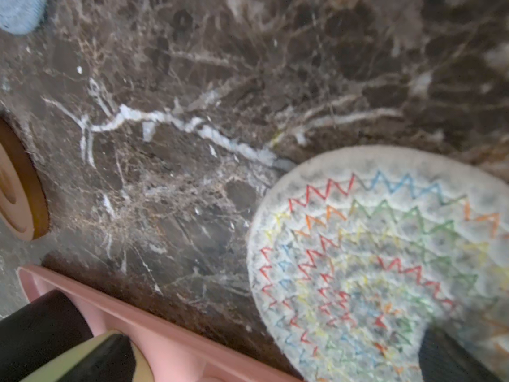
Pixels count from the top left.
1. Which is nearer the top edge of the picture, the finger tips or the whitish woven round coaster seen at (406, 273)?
The whitish woven round coaster seen at (406, 273)
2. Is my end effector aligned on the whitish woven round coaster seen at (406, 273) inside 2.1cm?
No
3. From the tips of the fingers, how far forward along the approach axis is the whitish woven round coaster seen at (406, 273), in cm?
0.7cm
